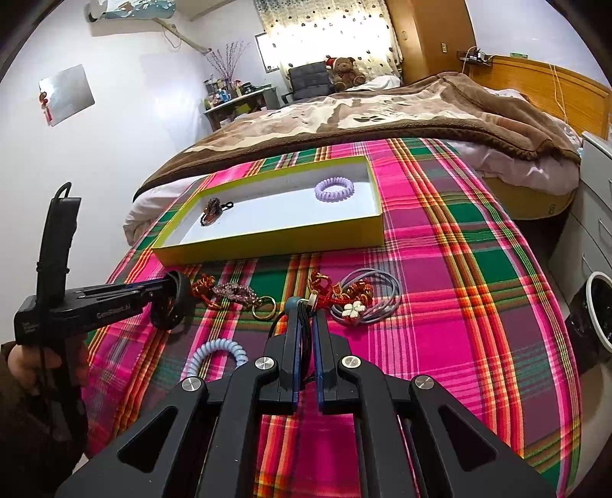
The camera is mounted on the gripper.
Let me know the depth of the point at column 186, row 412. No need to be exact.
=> 5 cm.
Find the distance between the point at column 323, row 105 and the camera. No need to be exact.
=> 122 cm.
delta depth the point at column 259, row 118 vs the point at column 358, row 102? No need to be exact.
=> 19 cm.
